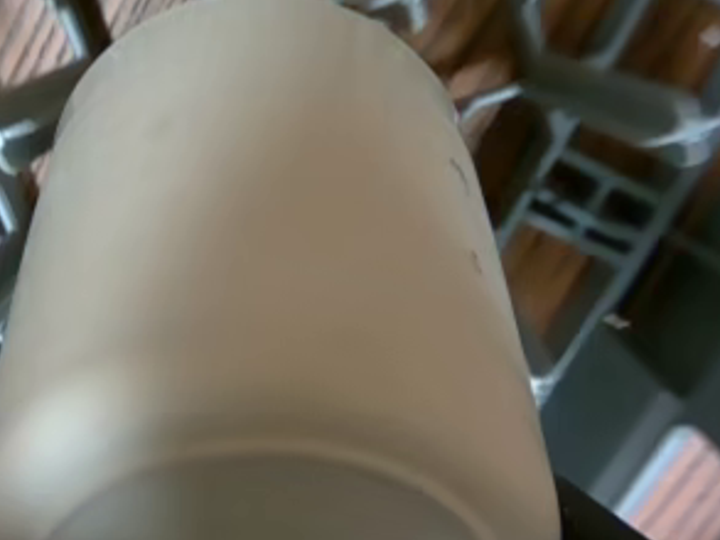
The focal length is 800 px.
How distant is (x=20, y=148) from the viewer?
0.434 feet

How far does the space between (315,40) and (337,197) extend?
2.8 cm

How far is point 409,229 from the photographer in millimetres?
83

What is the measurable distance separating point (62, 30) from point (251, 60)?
0.439 ft

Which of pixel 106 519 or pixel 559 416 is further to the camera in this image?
pixel 559 416

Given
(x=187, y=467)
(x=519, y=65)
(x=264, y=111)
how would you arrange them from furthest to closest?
(x=519, y=65), (x=264, y=111), (x=187, y=467)

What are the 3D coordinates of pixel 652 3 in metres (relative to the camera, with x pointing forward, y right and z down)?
(0.213, 0.075, -0.069)

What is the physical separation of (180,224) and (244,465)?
24 millimetres

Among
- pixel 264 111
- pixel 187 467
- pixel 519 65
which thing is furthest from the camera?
pixel 519 65

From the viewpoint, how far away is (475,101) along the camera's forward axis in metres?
0.21

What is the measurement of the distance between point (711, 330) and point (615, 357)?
0.03m

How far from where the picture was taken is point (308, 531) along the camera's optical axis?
67 millimetres

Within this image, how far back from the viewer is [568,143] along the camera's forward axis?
222mm

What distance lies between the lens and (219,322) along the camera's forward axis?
0.07 m

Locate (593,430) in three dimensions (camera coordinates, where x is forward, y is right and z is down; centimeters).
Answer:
(21.7, 5.9, 4.1)

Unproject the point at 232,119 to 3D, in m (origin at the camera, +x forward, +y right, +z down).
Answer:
(0.085, -0.014, -0.016)

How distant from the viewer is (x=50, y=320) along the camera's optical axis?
2.91 inches

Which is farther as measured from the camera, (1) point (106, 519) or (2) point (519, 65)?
(2) point (519, 65)

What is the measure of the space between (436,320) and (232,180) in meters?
0.02

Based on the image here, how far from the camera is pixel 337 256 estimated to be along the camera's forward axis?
7.5 cm

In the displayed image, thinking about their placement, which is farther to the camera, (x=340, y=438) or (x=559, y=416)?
(x=559, y=416)

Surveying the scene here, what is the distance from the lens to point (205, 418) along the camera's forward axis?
6.3 cm

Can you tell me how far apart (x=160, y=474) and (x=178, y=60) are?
51 millimetres
